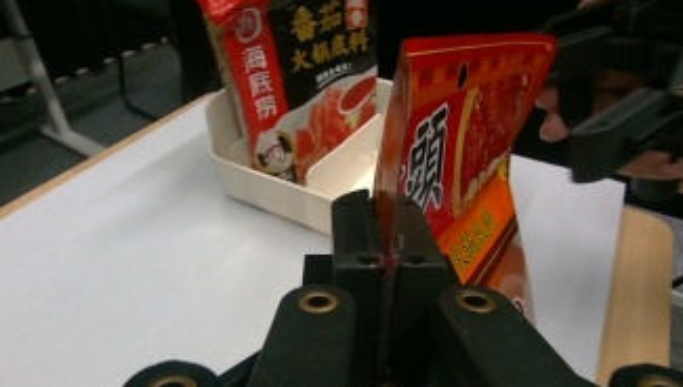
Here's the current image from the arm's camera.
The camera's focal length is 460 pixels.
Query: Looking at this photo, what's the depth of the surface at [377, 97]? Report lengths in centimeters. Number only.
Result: 44.7
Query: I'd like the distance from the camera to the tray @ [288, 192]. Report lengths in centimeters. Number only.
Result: 38.2
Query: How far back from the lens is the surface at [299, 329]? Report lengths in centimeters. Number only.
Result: 6.4
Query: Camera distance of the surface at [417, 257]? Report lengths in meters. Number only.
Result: 0.081
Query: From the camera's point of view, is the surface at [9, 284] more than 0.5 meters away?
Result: no
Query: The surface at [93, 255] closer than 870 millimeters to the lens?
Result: yes
